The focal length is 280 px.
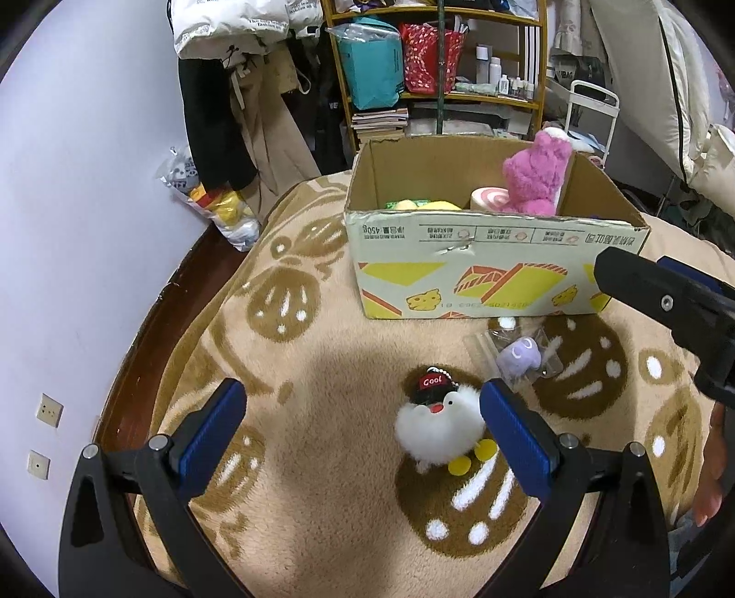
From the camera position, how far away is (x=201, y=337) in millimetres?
281

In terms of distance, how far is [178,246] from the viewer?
2.972 ft

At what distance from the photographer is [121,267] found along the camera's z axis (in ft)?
2.21

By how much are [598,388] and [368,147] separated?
1.027 feet

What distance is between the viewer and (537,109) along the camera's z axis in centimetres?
65.9

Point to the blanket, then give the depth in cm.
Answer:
[322, 483], 17.6 cm

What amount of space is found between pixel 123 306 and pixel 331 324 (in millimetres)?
891

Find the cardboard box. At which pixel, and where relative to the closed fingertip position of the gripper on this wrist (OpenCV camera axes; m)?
(483, 272), offset (0.085, -0.054, 0.058)

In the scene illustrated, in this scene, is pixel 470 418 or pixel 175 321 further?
pixel 175 321

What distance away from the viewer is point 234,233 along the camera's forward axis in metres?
0.98

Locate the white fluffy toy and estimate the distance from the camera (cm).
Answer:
[439, 426], 15.9 cm

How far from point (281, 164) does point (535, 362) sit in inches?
38.20

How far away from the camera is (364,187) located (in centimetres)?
23.4

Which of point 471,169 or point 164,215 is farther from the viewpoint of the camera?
point 164,215

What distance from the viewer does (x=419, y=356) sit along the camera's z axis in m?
0.22

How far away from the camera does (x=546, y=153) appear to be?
0.14m

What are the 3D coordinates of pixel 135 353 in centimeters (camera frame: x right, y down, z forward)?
(-80.1, 19.0, 74.3)

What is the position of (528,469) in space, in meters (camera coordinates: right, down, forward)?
(0.049, 0.051, 0.063)

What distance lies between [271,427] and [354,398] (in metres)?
0.08

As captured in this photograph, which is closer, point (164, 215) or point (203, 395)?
point (203, 395)
